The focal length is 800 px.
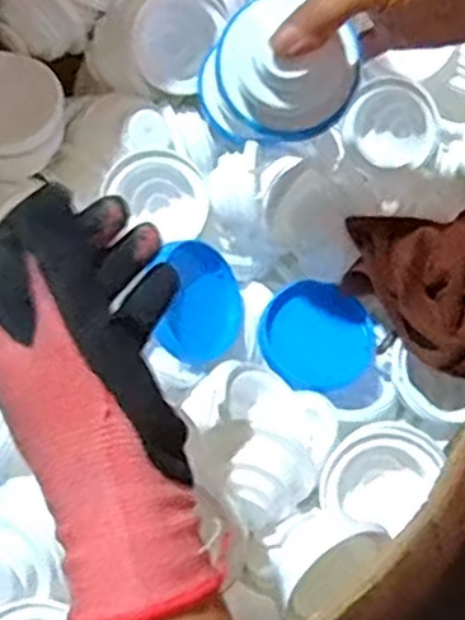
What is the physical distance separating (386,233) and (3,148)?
0.262m

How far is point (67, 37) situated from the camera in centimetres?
56.0

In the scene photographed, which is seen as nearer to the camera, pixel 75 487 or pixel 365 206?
pixel 75 487

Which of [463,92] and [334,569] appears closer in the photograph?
[334,569]

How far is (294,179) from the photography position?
539mm

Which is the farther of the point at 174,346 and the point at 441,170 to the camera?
the point at 441,170

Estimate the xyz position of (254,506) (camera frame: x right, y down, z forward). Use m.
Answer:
(0.013, 0.113, 0.460)

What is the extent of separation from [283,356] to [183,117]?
18.8 cm

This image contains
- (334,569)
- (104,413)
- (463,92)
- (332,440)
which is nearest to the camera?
(104,413)

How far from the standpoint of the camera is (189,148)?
0.577m

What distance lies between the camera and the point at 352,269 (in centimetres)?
52.9

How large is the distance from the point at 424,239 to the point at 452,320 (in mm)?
55

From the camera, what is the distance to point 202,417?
50.5 centimetres

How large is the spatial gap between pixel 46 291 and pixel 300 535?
0.242 meters

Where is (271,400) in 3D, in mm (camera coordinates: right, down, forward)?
(26, 61, 532)

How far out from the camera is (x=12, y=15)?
0.558 m

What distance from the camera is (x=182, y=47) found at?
0.574 m

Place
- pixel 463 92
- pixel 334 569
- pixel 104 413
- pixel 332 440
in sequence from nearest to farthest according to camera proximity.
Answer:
1. pixel 104 413
2. pixel 334 569
3. pixel 332 440
4. pixel 463 92

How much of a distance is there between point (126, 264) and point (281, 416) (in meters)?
0.213

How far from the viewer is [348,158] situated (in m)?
0.602

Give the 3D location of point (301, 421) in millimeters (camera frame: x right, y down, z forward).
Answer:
(46, 74, 530)

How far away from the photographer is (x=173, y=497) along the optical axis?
0.915 ft

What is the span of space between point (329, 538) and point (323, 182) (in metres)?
0.240
